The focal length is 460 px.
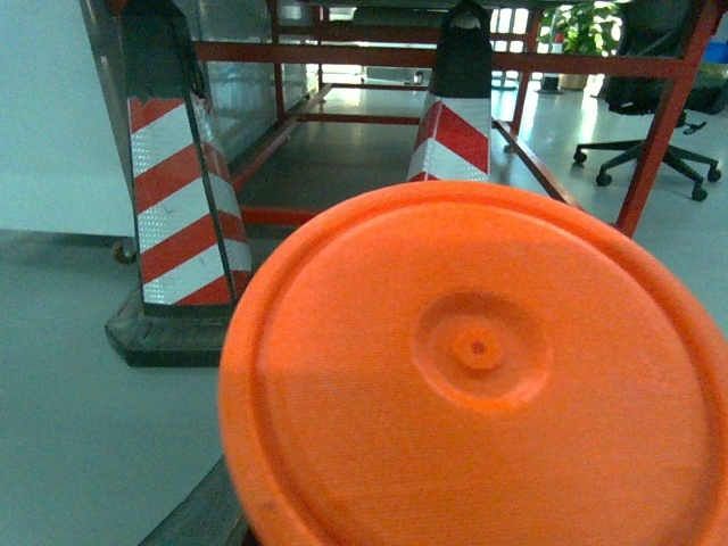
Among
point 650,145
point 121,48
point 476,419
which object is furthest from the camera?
point 650,145

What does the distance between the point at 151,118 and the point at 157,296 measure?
34.8 cm

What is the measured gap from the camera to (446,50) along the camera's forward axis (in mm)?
821

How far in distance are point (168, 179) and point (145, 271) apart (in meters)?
0.20

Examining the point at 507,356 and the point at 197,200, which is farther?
the point at 197,200

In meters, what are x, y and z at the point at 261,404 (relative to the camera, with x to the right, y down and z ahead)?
(-0.018, 0.020, 0.074)

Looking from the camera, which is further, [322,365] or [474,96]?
[474,96]

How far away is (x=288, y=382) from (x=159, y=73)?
867 millimetres

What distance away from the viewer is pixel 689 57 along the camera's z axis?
40.12 inches

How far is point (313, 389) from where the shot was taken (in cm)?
7.6

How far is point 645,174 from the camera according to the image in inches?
46.15

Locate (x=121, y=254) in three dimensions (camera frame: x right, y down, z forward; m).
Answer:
(-0.709, -0.083, 1.292)

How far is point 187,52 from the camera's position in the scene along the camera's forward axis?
0.80m

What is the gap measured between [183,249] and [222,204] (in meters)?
0.12

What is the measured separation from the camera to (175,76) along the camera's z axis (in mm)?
781

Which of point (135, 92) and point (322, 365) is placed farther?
point (135, 92)

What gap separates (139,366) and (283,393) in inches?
39.14

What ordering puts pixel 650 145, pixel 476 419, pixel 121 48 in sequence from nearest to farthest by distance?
1. pixel 476 419
2. pixel 121 48
3. pixel 650 145

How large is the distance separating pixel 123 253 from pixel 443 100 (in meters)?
0.98

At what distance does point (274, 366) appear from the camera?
7.7 cm

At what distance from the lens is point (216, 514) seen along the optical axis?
77 mm

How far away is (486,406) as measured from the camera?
7.4cm

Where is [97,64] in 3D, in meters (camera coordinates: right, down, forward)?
(-0.605, -0.485, 1.006)
